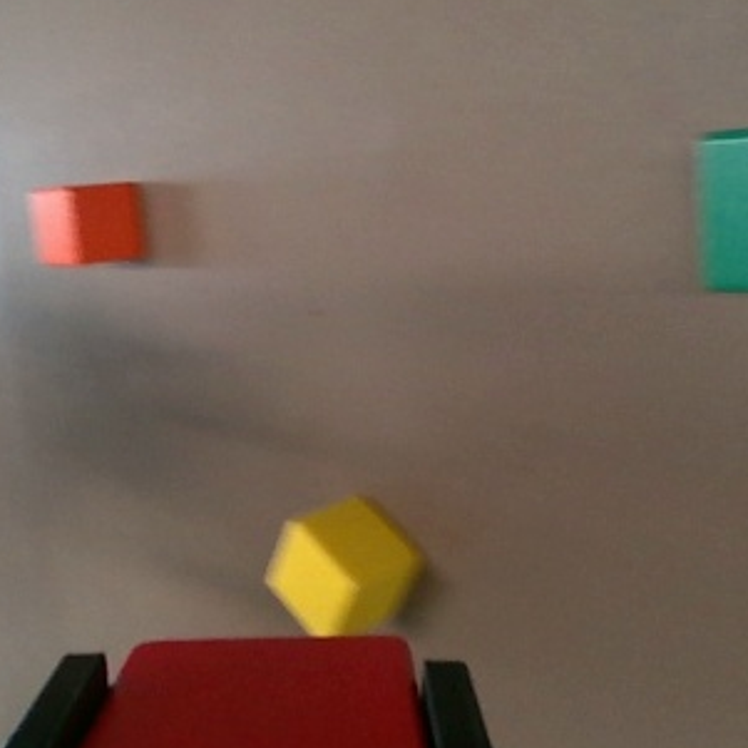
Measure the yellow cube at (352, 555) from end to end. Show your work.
Actual size ≈ 6.9 cm
Endpoints: (294, 614), (389, 519)
Size in pixels = √((389 - 294)² + (614 - 519)²) = 134 px
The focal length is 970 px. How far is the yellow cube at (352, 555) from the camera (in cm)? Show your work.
Distance from the camera = focal length × actual size / size in pixels = 970 × 6.9 / 134 = 49.9 cm
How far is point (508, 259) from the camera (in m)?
0.421
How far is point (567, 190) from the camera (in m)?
0.394
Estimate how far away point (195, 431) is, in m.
0.632
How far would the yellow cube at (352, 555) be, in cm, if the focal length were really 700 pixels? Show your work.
Distance from the camera = focal length × actual size / size in pixels = 700 × 6.9 / 134 = 36.0 cm
